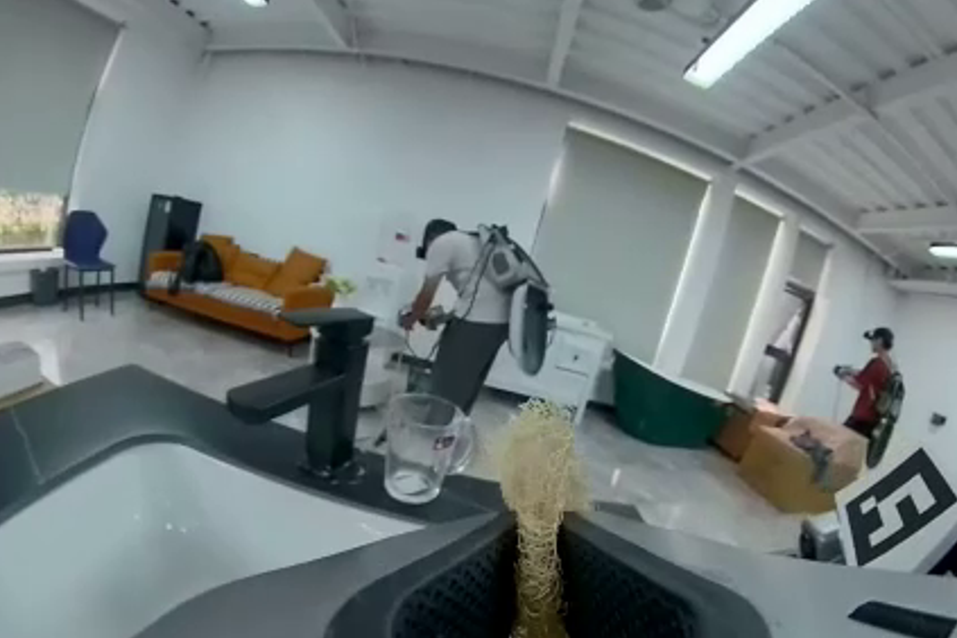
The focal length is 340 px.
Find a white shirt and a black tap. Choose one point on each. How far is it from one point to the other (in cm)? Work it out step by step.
White shirt: pixel (453, 259), depth ≈ 151.7 cm
Black tap: pixel (331, 383), depth ≈ 29.5 cm
Gap across the image ≈ 47.1 cm
Depth gap = 151.7 − 29.5 = 122.2 cm
Total distance = √(gap across the image² + depth gap²) = √(47.1² + 122.2²) = 131.0 cm
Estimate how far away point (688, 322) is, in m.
3.310
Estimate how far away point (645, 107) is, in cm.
258.3
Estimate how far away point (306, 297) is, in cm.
233.2
